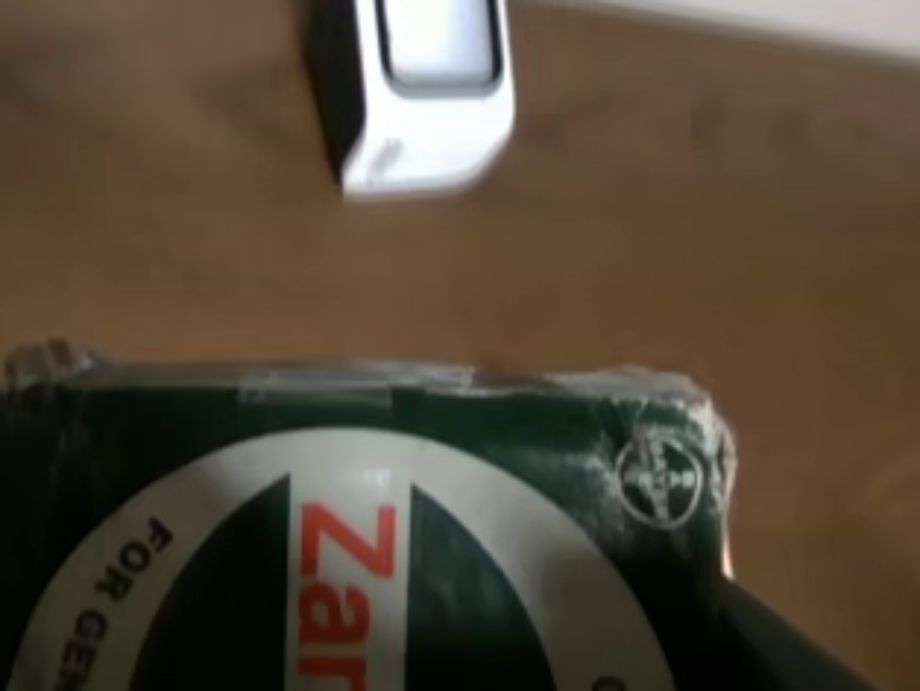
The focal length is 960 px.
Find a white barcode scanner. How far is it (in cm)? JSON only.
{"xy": [411, 45], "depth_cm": 46.0}
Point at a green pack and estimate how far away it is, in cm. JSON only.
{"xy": [347, 572], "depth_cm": 7.4}
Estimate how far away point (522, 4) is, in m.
0.610
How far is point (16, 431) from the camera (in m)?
0.077
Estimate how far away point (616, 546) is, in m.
0.075
